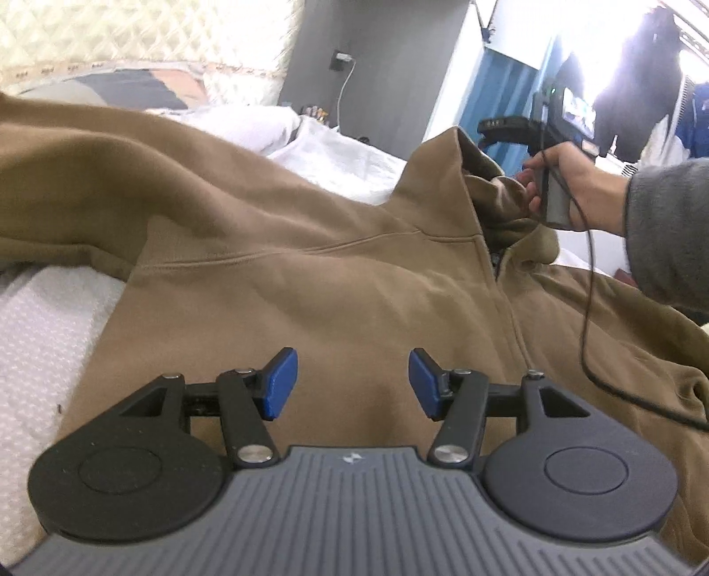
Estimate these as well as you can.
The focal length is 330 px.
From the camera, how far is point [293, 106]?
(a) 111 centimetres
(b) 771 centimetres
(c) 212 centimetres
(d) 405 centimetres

a

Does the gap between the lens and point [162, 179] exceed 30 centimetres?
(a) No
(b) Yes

a

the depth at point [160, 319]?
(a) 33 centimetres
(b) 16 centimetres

b

